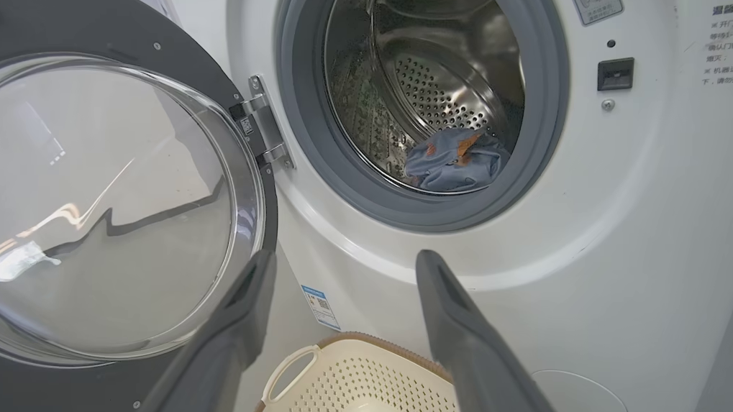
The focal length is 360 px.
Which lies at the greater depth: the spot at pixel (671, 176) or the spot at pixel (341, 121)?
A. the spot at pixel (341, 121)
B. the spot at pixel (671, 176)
A.
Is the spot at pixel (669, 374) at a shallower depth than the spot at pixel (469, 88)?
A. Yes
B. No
A.
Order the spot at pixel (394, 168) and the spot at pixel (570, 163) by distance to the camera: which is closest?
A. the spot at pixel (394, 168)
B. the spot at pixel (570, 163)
B.
